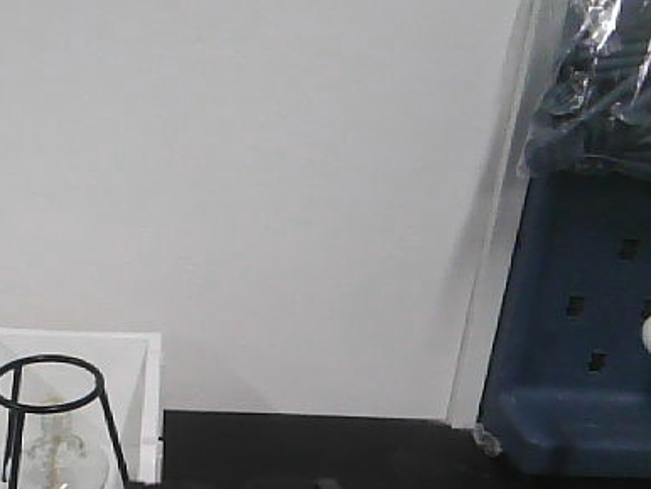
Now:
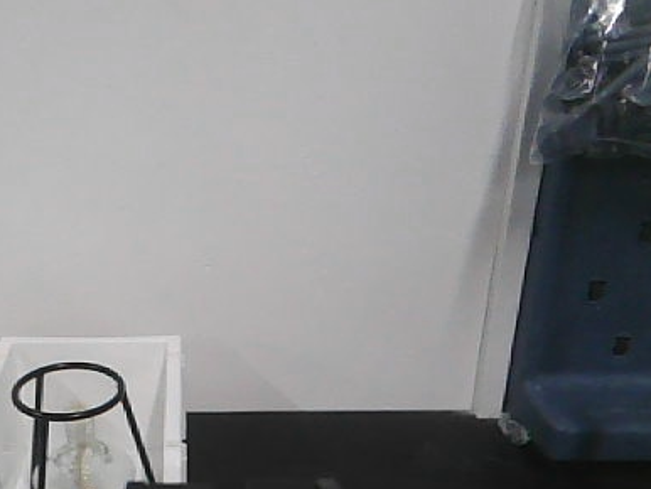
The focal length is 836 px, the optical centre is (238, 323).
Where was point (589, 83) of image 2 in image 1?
[579, 99]
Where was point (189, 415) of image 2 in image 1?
[167, 413]
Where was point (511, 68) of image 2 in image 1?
[502, 81]
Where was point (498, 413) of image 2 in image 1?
[472, 424]
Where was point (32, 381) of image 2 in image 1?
[10, 373]
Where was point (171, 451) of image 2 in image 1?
[147, 448]
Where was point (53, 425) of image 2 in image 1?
[28, 417]
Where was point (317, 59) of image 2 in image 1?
[310, 63]
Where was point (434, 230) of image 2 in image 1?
[418, 238]
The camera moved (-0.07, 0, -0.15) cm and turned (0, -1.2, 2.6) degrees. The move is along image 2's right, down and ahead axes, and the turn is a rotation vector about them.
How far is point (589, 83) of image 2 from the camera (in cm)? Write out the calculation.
Match in image 1: (579, 99)
Lens distortion: small
Corrected for the turn = (579, 99) rotated by (0, 1.2, -2.6) degrees = (589, 81)
Shift in y = 81 - 83 = -2 px, too small to triangulate
Depth ~ 62.2 cm
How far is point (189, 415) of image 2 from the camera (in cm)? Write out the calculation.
Match in image 1: (167, 413)
Lens distortion: small
Corrected for the turn = (167, 413) rotated by (0, 1.2, -2.6) degrees = (189, 416)
Shift in y = 416 - 415 = 1 px, too small to triangulate
Depth ~ 82.1 cm
